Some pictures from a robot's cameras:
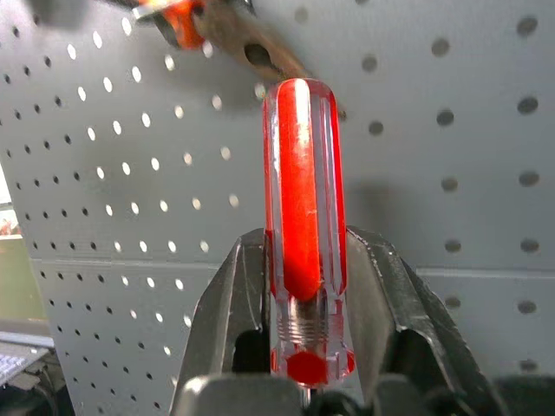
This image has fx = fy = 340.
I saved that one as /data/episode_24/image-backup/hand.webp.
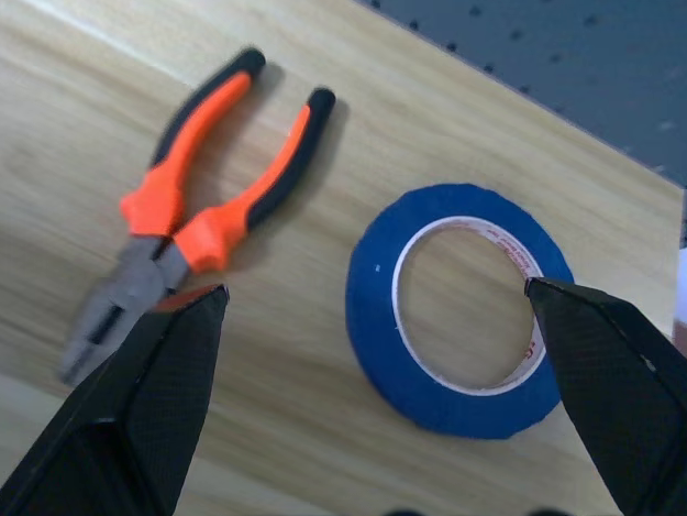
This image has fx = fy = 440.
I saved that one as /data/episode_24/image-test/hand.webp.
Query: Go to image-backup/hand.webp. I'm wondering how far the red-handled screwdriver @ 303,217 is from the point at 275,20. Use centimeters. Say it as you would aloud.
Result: ten centimetres
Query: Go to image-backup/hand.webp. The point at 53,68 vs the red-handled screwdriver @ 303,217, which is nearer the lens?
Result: the red-handled screwdriver @ 303,217
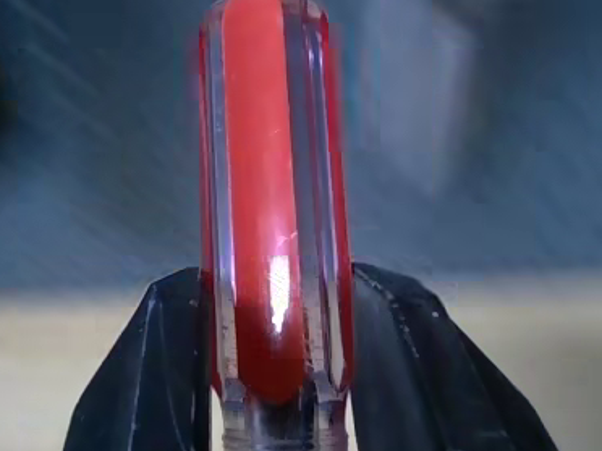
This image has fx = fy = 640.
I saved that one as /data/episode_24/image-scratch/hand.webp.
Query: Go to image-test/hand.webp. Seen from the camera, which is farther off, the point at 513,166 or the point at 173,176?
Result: the point at 513,166
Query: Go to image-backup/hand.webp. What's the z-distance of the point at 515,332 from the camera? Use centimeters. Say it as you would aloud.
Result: thirteen centimetres
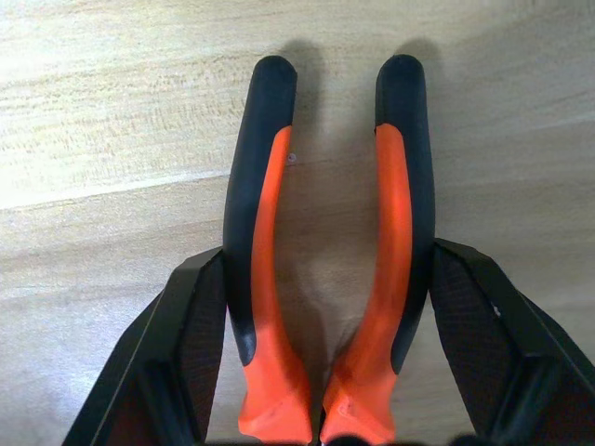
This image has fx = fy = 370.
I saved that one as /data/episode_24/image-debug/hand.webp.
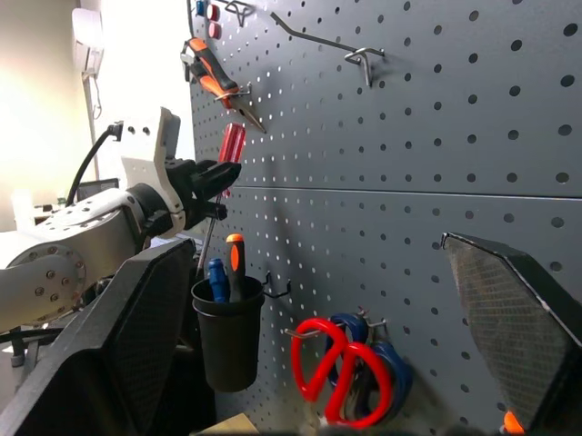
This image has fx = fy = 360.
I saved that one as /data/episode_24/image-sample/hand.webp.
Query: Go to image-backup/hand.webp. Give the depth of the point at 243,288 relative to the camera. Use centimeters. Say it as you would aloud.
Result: seven centimetres
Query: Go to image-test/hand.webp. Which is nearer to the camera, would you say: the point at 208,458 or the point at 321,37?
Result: the point at 208,458
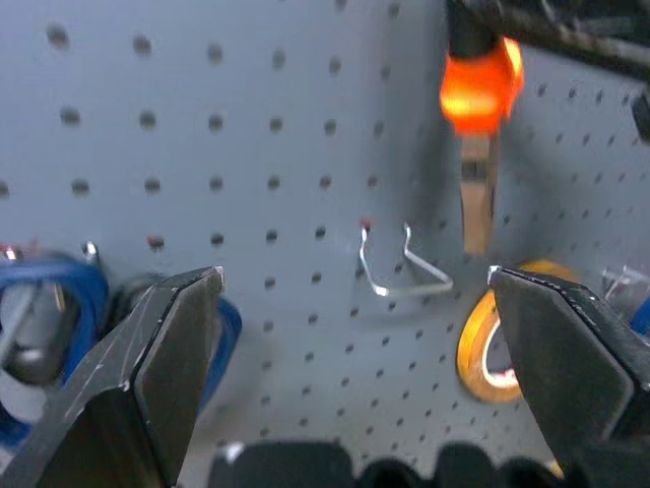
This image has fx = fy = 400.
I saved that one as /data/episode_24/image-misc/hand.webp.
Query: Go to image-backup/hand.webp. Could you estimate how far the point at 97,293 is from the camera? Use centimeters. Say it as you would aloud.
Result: twenty-four centimetres
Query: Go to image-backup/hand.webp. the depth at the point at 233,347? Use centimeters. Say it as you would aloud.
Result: six centimetres
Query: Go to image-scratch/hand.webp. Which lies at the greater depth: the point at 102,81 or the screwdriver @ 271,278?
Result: the point at 102,81
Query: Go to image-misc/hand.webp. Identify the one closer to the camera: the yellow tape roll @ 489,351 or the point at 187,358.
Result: the point at 187,358
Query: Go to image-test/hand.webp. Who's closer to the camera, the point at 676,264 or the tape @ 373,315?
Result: the tape @ 373,315
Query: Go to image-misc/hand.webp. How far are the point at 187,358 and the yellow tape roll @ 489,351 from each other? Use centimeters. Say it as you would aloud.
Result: twenty-six centimetres
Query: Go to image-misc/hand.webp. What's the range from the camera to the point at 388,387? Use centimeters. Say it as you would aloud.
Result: twenty-five centimetres
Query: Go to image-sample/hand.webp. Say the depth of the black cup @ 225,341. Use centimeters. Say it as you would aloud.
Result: forty-one centimetres
